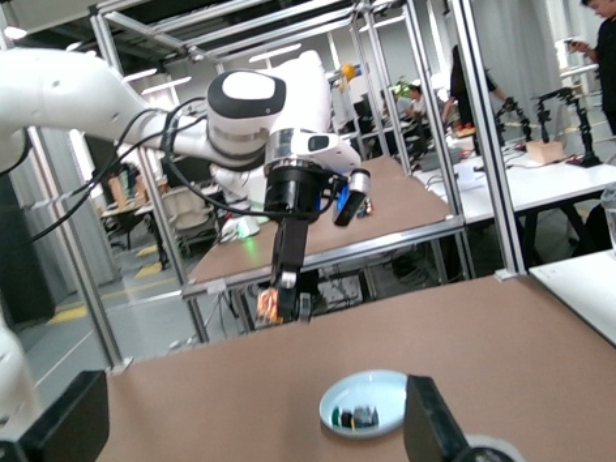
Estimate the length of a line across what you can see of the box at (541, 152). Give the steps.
Real size ≈ 18.3 cm
Edge pixels: (527, 152), (563, 152)
Apparent size = 563 - 527 = 36 px
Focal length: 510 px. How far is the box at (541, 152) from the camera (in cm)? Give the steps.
Distance from the camera = focal length · real size / apparent size = 510 · 18.3 / 36 = 259.2 cm
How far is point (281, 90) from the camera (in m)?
0.666
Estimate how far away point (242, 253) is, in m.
2.422
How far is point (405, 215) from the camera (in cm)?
227.3
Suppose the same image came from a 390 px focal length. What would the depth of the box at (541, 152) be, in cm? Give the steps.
Distance from the camera = focal length · real size / apparent size = 390 · 18.3 / 36 = 198.2 cm
